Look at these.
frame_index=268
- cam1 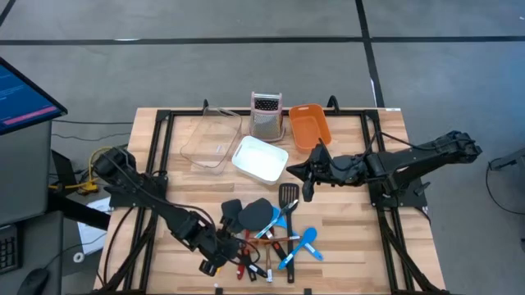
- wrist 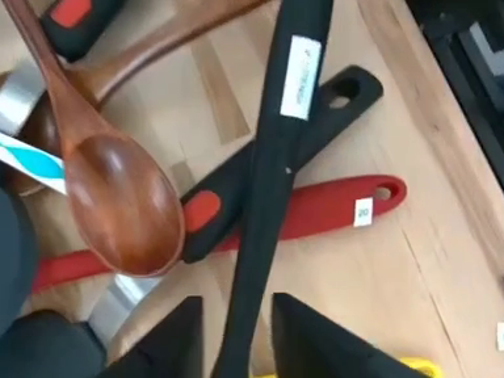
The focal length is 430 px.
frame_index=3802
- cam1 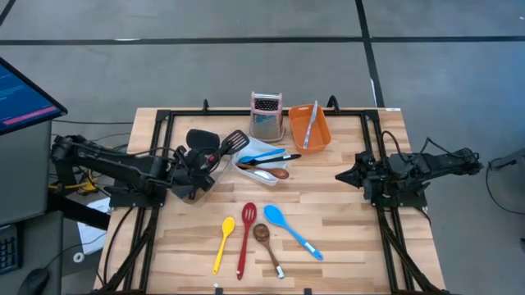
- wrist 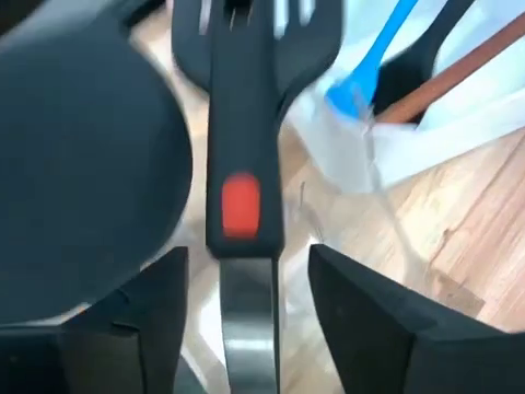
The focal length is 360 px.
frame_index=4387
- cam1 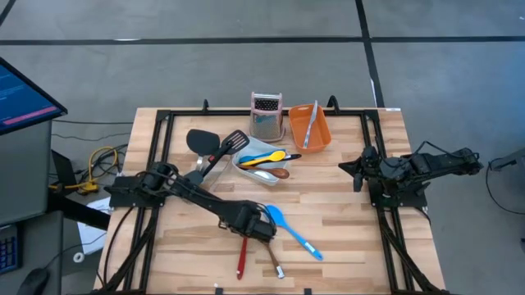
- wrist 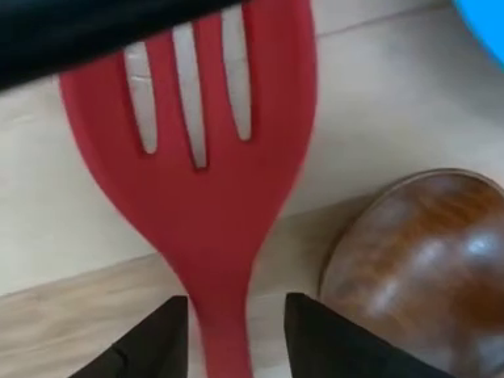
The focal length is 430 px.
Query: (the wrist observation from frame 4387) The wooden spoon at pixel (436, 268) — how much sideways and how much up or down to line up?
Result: About 0.051 meters to the right and 0.010 meters up.
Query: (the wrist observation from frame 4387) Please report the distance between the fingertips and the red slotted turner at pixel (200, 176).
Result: About 0.037 meters.
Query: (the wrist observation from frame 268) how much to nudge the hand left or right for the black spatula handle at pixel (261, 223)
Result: Best guess: 0.013 meters to the right.
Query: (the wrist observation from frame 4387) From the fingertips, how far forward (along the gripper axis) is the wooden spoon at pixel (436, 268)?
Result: Around 0.005 meters forward.
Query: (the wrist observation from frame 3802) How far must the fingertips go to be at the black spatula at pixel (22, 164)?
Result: About 0.085 meters straight-line.
